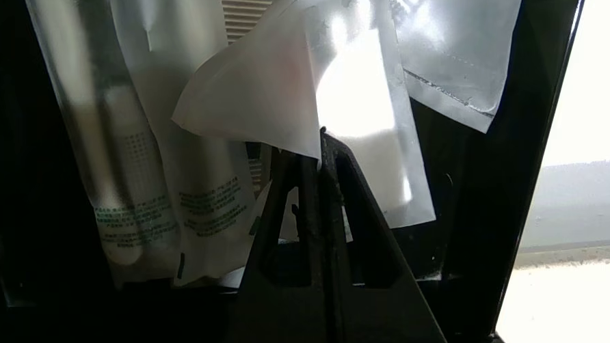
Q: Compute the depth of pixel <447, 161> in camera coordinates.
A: Roughly 19.4 centimeters from the viewpoint.
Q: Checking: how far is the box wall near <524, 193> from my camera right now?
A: Estimated at 16.3 centimeters.
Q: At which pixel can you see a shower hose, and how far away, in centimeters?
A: I don't see any shower hose in this image.
